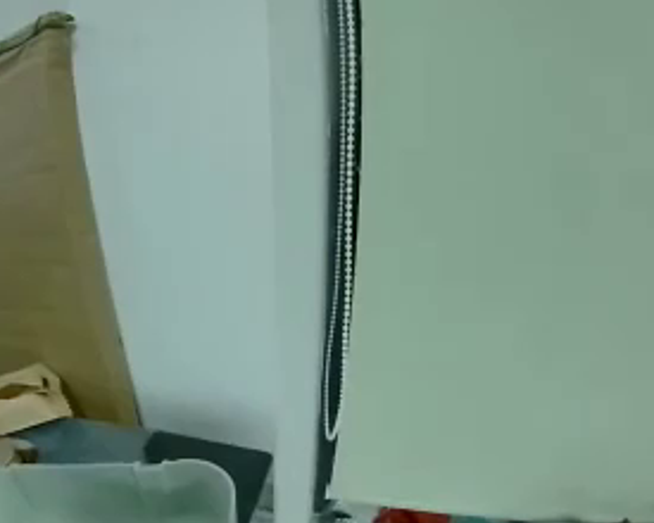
(1) Work out how far point (181, 355) is from the camera's viewpoint. Tell me briefly.
Solution: Point (181, 355) appears at a camera distance of 17.0 cm.
(2) Let me know whether point (193, 295) is farther from the camera than 40 cm.
Solution: No.
(3) Straight-line distance, point (236, 41) to point (105, 177)? Tell me briefly.
Solution: The distance of point (236, 41) from point (105, 177) is about 8.2 cm.
